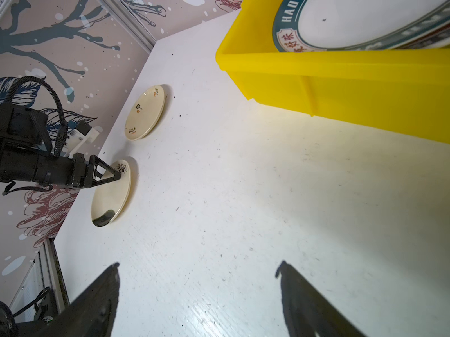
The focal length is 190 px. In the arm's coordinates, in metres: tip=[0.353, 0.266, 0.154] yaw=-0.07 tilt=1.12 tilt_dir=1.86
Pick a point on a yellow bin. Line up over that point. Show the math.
Yellow bin: pixel (404, 91)
Where the gripper would land: (283, 282)
Error right in the picture: about 0.126 m
Error up in the picture: about 0.105 m
Picture right, in the arm's axes = (cos(yaw), sin(yaw)) = (cos(-0.07), sin(-0.07)) = (0.998, -0.070)
Picture up, in the arm's axes = (-sin(yaw), cos(yaw)) = (0.070, 0.998)
Move = error right * picture right + error up * picture up = 0.126 * (0.998, -0.070) + 0.105 * (0.070, 0.998) = (0.133, 0.096) m
Target = tip + move = (0.353, 0.266) + (0.133, 0.096) = (0.486, 0.362) m
Distance to move = sqrt(0.133^2 + 0.096^2) = 0.164 m
Lined up already (within 0.02 m)? 0.164 >= 0.02, so no
